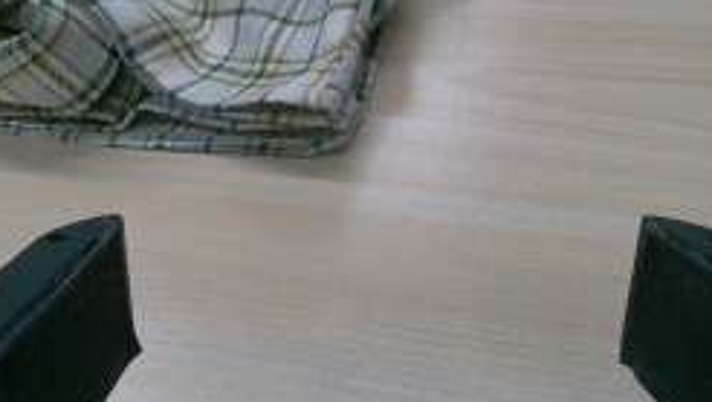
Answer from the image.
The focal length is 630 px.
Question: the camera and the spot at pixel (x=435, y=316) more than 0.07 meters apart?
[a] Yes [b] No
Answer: [a]

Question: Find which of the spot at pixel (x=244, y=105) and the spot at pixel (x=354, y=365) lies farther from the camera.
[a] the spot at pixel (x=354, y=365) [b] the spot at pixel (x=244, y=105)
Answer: [b]

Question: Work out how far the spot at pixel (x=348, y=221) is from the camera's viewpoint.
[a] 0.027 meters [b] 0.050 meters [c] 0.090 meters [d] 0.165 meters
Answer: [d]

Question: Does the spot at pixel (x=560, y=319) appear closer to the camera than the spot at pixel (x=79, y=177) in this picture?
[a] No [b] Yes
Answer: [b]

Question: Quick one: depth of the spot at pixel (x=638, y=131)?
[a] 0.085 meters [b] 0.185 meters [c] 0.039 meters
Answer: [b]

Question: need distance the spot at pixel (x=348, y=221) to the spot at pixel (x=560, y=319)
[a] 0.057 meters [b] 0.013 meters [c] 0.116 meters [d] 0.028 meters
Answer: [a]

